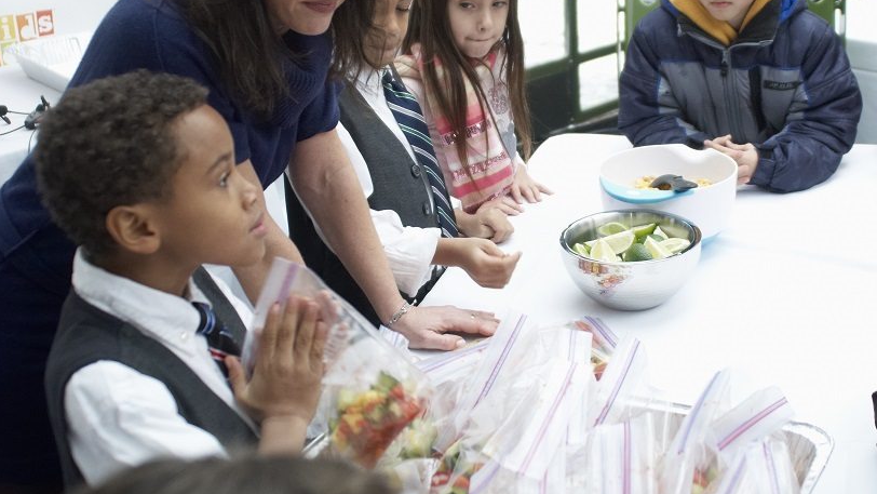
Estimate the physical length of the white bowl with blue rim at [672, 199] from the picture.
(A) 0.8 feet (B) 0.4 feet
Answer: A
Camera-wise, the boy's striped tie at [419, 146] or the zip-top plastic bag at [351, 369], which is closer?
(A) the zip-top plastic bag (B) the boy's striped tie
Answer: A
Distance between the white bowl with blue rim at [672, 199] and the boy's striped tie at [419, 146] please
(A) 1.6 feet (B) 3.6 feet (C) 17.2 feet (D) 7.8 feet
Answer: A
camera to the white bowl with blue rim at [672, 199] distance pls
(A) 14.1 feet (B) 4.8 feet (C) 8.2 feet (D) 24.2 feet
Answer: C
